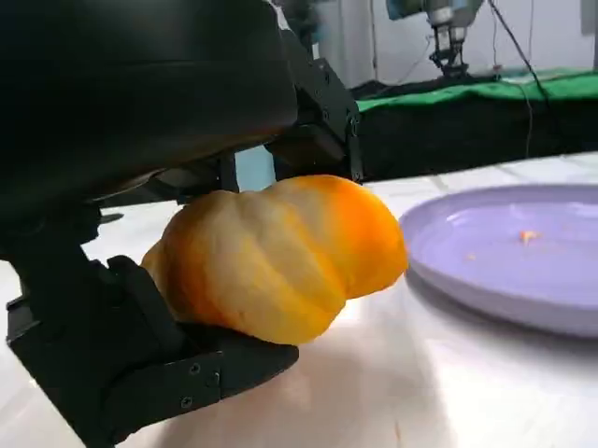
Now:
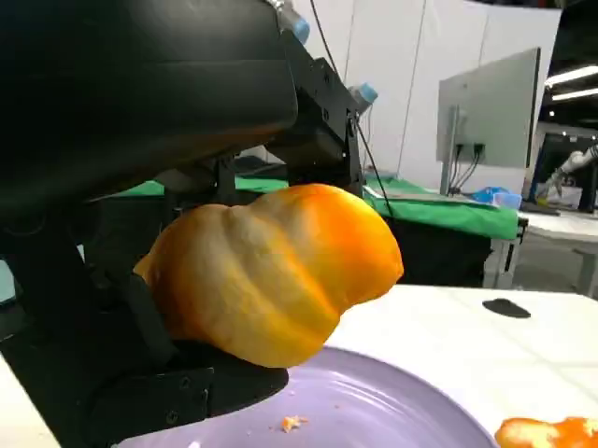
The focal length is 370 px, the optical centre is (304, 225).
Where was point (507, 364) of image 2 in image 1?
out of view
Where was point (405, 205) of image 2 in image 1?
[561, 83]
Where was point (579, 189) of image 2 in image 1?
out of view
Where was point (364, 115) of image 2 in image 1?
[478, 11]
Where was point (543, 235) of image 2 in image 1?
out of view
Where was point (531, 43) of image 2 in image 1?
out of view
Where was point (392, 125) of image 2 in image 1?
[515, 13]
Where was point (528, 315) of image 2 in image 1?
out of view
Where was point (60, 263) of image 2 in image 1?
on the gripper
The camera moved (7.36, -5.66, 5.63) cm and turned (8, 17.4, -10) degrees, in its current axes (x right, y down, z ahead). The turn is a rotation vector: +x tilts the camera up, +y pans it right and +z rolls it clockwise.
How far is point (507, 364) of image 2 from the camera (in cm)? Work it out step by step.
In image 1: out of view, so can't triangulate
Depth ≈ 33.9 cm
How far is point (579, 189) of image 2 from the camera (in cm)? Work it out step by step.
In image 1: out of view, so can't triangulate
Depth ≈ 231.3 cm
